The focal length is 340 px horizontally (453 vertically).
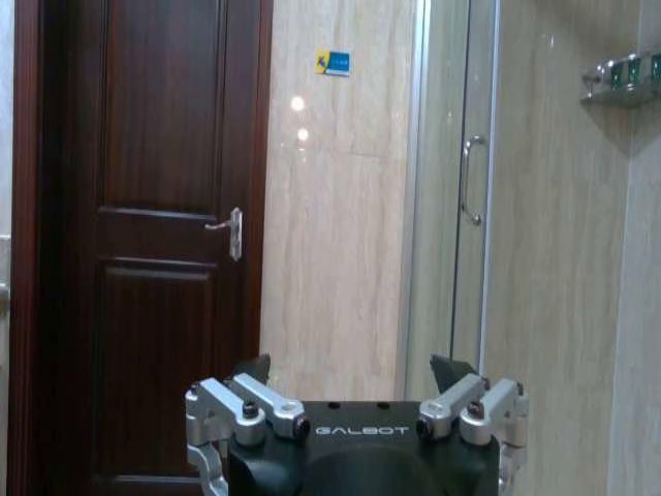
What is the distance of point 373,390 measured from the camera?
1213mm

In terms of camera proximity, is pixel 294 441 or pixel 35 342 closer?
pixel 294 441

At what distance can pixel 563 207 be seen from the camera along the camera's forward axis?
1.269 metres

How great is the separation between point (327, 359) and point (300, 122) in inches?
25.20

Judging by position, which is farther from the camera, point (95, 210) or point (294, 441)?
point (95, 210)

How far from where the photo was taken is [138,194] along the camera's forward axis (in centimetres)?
123.8

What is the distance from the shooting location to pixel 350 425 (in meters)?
0.133

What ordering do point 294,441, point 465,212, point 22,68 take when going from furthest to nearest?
point 22,68 → point 465,212 → point 294,441

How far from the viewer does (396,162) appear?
1220 millimetres

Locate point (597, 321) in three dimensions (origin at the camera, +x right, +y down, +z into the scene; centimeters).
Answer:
(100.7, 19.6, 126.9)

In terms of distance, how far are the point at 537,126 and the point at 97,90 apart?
1.641 metres

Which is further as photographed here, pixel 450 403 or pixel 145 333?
pixel 145 333

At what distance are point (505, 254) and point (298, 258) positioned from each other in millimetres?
766

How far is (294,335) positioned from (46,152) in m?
0.972

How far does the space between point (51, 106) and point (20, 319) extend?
0.548 metres

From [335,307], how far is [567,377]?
91.7 centimetres

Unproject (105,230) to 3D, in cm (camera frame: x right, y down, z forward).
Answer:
(-84.0, -6.3, 122.9)

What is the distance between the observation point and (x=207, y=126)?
125.5cm

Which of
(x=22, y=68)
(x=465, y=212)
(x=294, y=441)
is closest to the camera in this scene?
(x=294, y=441)

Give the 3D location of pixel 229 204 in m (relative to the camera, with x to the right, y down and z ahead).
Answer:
(-0.390, -0.140, 1.260)

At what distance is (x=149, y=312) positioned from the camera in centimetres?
124.2

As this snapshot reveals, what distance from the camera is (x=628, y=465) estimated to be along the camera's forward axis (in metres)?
1.108

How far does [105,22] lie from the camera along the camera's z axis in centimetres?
122.9
